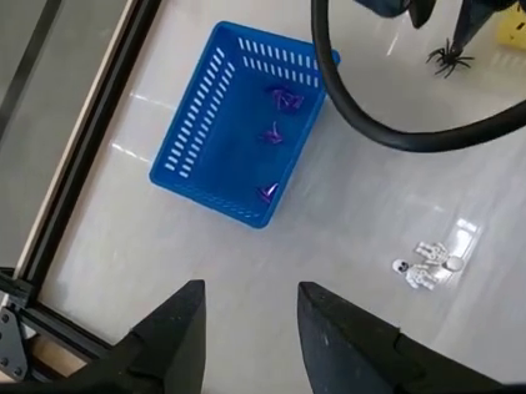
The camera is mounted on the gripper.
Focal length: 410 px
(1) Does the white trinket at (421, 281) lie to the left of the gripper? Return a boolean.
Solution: False
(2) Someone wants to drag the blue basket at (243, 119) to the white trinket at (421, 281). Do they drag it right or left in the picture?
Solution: right
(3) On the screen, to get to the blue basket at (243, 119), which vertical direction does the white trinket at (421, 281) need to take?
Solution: up
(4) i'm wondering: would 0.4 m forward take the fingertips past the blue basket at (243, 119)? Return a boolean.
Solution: True
